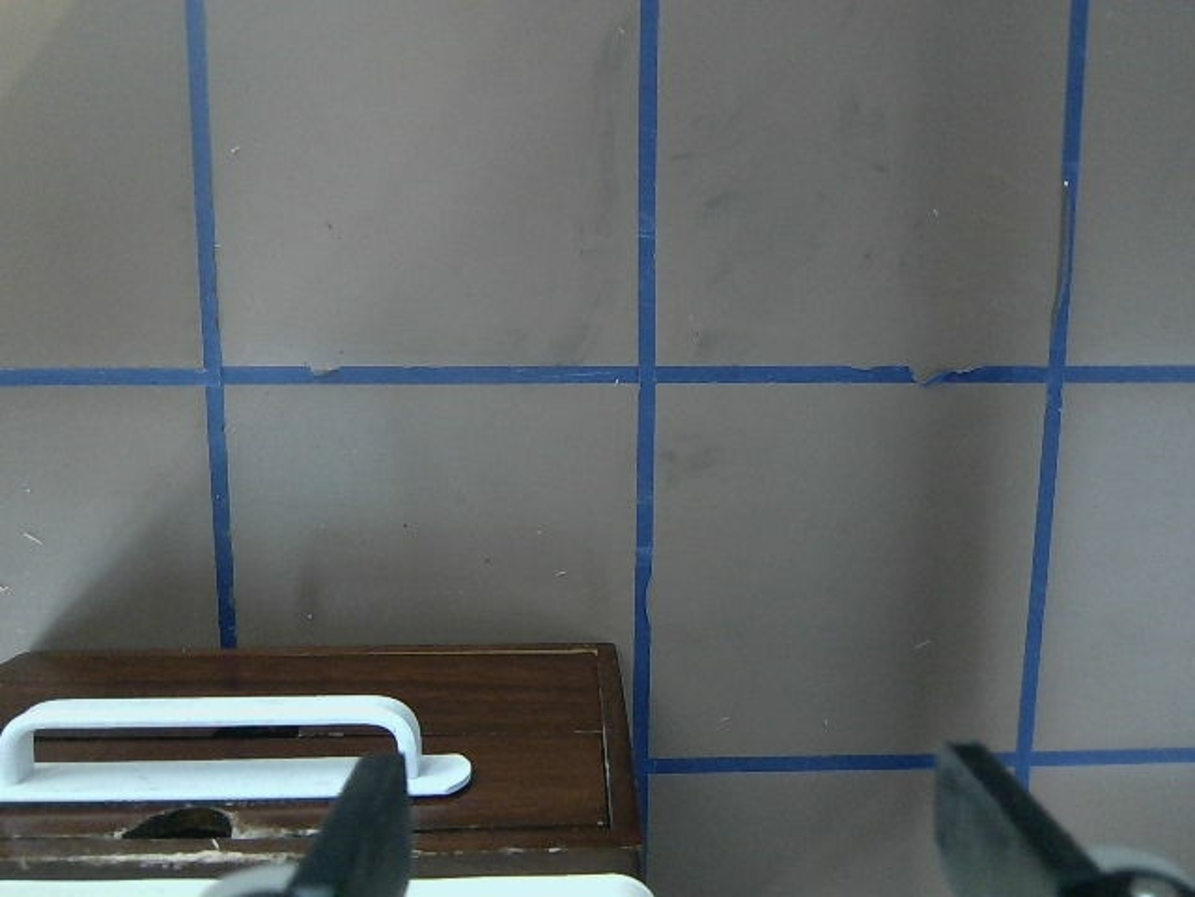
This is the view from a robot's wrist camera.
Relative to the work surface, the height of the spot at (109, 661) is 22 millimetres.
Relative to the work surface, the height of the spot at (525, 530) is 0 millimetres.
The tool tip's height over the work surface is 344 millimetres.
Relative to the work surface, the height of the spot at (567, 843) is 204 millimetres.
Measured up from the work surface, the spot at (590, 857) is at 209 millimetres.
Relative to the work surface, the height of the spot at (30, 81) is 0 millimetres.
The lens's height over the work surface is 493 millimetres.
